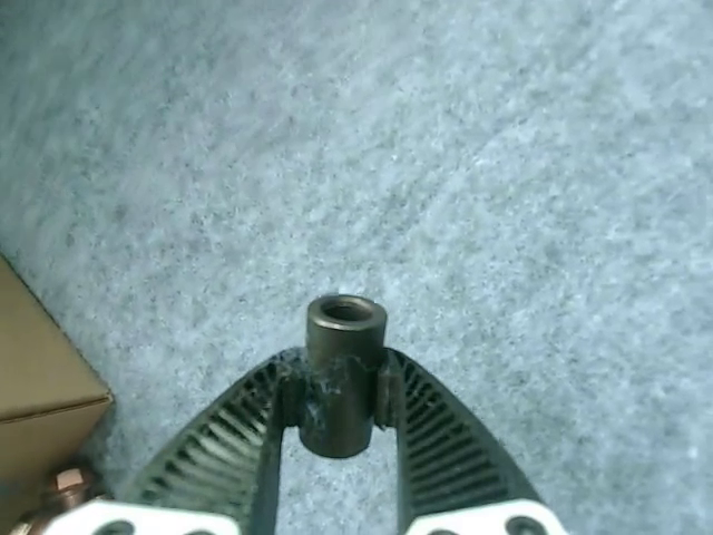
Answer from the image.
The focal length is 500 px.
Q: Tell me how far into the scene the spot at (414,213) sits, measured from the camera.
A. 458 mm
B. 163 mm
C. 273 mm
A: B.
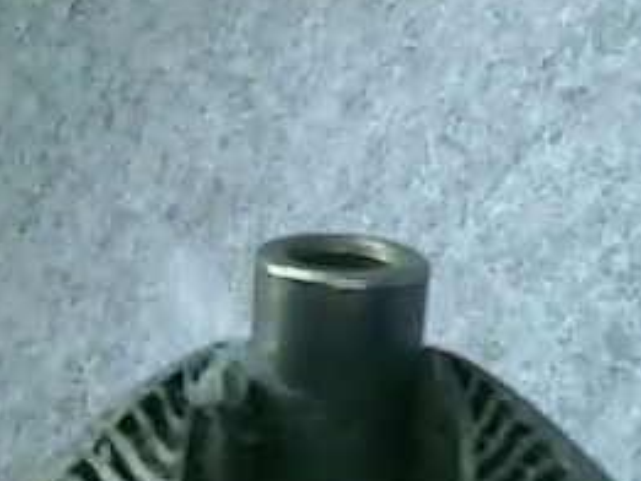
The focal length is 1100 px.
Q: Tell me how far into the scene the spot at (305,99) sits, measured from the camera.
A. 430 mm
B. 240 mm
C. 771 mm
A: B.
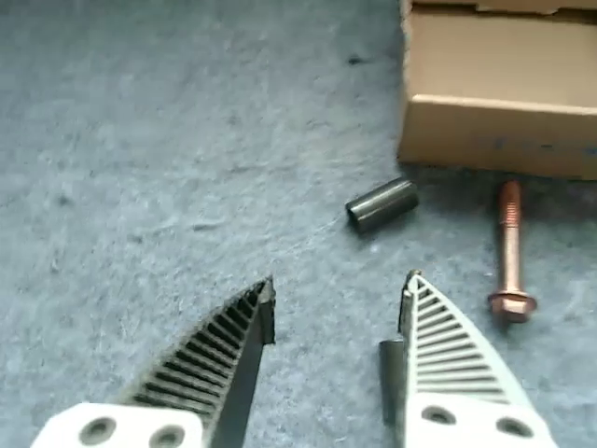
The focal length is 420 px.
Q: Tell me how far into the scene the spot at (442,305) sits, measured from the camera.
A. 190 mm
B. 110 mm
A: B.
